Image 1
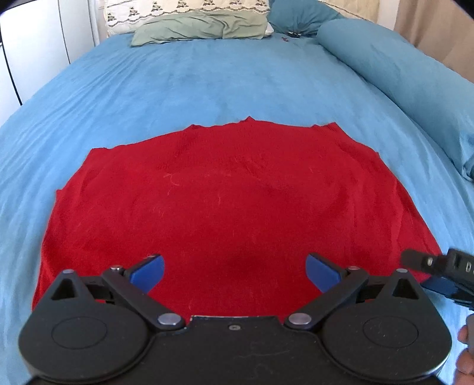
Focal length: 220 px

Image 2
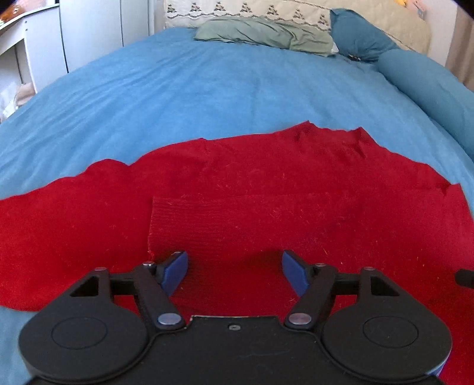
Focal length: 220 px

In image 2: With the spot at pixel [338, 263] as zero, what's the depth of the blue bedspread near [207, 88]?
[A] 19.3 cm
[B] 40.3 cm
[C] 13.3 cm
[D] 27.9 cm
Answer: [A]
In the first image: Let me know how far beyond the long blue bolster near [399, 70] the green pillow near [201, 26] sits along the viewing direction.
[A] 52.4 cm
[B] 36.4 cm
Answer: [B]
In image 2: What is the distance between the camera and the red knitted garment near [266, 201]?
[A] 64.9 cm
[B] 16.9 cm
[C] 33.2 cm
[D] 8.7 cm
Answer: [B]
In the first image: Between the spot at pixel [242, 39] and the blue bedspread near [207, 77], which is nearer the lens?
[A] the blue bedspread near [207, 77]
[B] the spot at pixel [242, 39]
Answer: [A]
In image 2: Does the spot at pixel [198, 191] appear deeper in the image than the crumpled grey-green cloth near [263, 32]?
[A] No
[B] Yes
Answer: [A]
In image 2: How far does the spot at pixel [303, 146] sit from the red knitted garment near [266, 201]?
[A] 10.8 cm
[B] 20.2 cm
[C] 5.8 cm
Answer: [A]
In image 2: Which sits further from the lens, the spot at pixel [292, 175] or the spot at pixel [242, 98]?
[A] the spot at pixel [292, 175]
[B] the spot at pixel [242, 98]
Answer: [B]
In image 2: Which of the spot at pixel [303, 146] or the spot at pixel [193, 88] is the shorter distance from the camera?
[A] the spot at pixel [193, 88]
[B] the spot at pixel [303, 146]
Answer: [B]
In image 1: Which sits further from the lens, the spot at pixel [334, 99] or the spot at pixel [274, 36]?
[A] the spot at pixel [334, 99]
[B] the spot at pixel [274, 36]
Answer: [B]
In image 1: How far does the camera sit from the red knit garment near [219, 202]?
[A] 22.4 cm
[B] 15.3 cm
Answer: [A]
